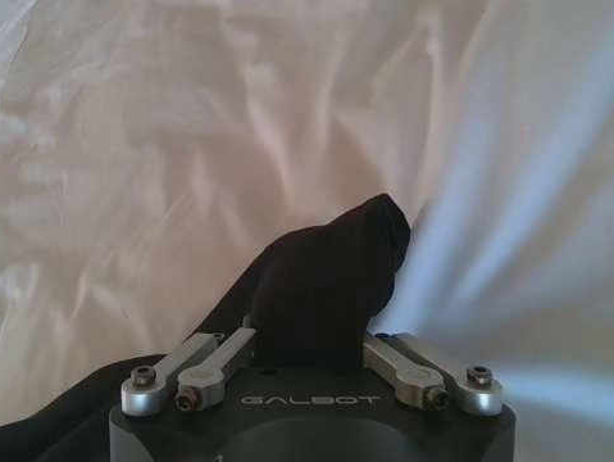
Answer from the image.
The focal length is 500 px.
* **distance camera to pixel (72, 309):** 36.8 cm
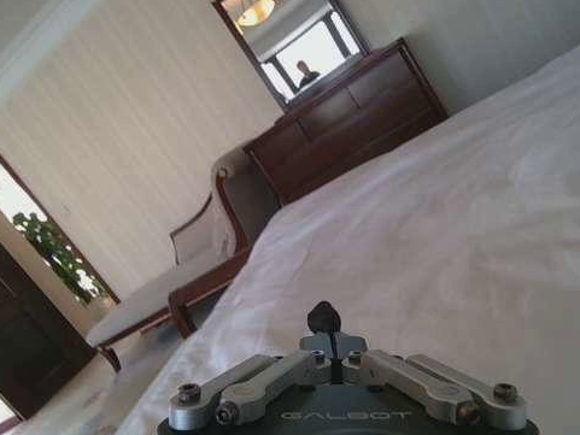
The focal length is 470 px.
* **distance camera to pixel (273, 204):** 334.7 cm
